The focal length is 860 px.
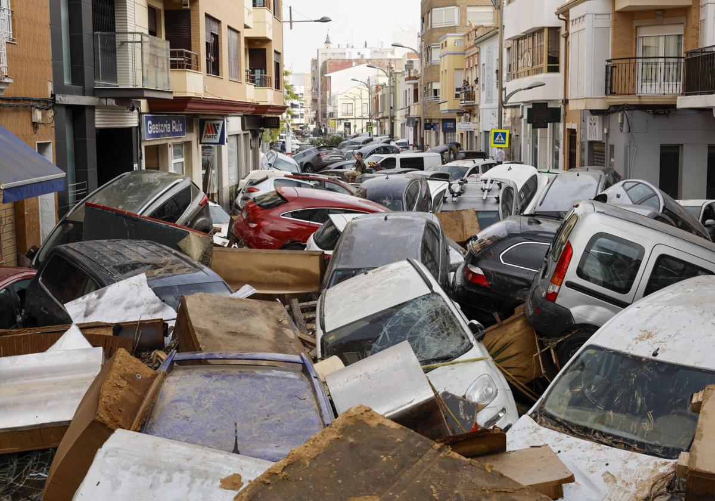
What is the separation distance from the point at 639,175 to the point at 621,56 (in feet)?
14.2

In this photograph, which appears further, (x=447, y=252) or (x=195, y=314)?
(x=447, y=252)

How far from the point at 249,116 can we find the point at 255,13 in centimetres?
476

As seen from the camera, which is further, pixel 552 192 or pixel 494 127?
pixel 494 127

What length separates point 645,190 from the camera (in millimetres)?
14414

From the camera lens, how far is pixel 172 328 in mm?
8102

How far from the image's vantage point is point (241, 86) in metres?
30.2

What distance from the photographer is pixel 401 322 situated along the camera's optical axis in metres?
7.11

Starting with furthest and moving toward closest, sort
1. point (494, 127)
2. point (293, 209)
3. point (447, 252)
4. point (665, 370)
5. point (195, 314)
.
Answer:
point (494, 127)
point (293, 209)
point (447, 252)
point (195, 314)
point (665, 370)

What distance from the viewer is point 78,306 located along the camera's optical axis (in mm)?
8359

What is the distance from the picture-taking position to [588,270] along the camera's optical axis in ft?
26.1

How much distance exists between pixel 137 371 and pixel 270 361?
2.79 ft

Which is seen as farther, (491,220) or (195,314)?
(491,220)

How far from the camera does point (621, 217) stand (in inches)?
316

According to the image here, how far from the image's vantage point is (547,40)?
115ft

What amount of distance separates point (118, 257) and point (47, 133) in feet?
26.1

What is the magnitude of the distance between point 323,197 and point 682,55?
16.8m

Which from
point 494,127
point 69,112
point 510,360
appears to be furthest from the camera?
point 494,127

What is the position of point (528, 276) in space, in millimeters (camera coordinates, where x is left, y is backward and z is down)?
(-1968, -9844, 298)

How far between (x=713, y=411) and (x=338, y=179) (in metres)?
19.6

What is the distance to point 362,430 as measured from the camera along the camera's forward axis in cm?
375

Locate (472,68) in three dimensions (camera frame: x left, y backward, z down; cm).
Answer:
(-783, -5850, -1238)

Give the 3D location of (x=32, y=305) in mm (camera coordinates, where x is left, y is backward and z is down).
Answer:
(3378, -8906, 573)
